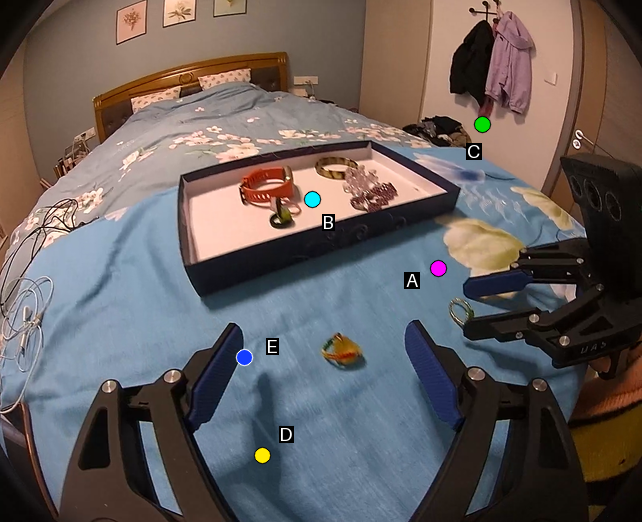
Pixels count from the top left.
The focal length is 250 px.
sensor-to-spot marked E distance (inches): 5.4
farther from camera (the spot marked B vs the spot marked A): spot marked B
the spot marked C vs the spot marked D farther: spot marked C
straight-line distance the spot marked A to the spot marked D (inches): 7.7
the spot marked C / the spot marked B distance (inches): 68.9
